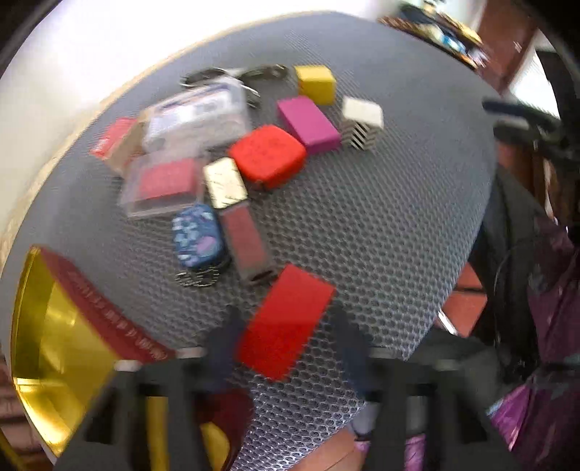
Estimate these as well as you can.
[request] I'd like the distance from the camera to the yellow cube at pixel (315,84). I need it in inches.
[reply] 5.9
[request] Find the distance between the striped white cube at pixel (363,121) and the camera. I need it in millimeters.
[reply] 127
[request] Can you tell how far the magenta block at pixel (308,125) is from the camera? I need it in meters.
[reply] 0.141
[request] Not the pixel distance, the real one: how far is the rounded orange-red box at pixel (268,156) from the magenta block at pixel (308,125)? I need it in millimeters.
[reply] 43
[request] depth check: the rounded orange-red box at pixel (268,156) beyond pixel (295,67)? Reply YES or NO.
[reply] NO.
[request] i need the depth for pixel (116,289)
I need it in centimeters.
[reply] 12.3
